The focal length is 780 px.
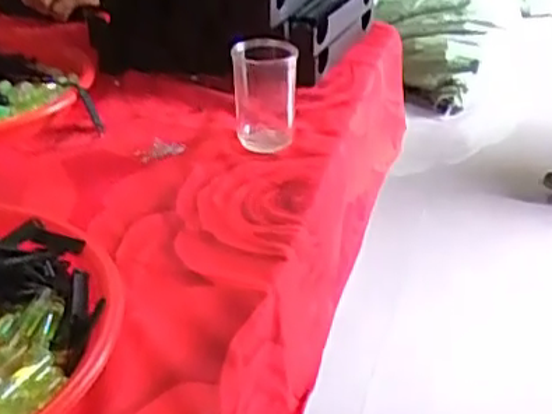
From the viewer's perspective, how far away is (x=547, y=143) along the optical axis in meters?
2.773

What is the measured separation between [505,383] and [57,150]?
1.070 metres

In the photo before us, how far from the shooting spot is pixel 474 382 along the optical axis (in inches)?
56.20

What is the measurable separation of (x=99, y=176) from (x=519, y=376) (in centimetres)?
107.1

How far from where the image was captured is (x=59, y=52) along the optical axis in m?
0.750

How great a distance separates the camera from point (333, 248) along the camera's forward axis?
651 millimetres

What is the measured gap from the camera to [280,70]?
0.616 meters

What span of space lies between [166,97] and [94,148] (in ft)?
0.349

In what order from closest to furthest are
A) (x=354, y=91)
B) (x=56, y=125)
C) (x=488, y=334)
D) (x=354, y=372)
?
1. (x=56, y=125)
2. (x=354, y=91)
3. (x=354, y=372)
4. (x=488, y=334)

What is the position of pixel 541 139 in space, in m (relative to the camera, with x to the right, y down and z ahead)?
(0.955, -0.244, 2.782)

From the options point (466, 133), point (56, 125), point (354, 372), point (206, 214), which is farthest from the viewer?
point (466, 133)

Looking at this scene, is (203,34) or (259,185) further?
(203,34)

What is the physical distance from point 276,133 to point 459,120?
149.5 centimetres

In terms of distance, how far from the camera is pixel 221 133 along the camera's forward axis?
676 millimetres

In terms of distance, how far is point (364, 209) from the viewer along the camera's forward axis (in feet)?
2.622

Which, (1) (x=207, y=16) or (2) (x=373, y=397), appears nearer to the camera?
(1) (x=207, y=16)

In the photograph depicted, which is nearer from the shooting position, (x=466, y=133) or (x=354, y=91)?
(x=354, y=91)

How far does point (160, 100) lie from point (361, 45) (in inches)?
9.29

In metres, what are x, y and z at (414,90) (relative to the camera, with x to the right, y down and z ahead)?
(0.346, -0.292, 1.943)

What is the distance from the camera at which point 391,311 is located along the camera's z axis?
134.6 centimetres

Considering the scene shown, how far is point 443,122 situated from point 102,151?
4.864ft

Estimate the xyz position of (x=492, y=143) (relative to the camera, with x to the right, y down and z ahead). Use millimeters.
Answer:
(658, -193, 2354)

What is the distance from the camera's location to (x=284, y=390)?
52.6 cm
